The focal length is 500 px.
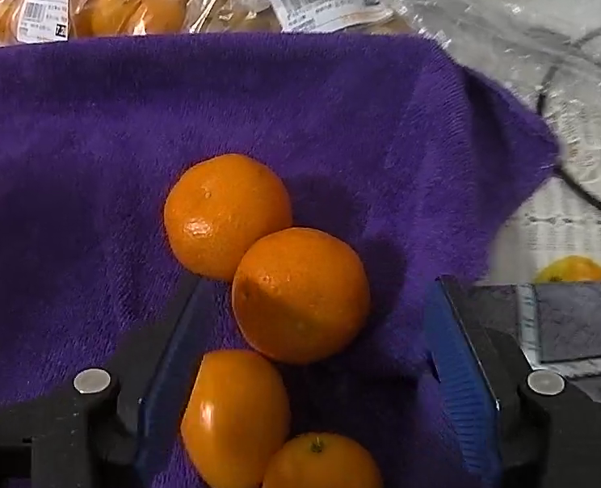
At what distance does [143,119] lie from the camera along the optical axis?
0.713 ft

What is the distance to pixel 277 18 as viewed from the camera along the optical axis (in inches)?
8.19

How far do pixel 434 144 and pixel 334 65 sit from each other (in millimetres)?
57

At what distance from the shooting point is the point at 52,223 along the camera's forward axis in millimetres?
196

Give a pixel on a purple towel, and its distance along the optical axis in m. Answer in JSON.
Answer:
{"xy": [65, 126], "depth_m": 0.225}

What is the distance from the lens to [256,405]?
0.12m

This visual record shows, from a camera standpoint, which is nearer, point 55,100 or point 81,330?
point 81,330

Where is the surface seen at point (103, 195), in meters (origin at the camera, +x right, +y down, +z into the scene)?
(-0.084, -0.019, 0.200)

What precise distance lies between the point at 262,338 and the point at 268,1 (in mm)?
153

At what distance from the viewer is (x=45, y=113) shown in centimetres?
22.9

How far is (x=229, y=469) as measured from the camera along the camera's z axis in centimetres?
12.2

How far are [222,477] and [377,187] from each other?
0.11 m

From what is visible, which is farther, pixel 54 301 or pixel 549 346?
pixel 54 301

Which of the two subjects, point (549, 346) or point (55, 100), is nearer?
point (549, 346)

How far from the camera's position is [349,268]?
0.441ft

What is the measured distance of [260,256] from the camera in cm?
13.7

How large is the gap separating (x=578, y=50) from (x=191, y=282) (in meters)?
0.21

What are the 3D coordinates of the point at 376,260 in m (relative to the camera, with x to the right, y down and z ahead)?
(0.024, 0.006, 0.161)
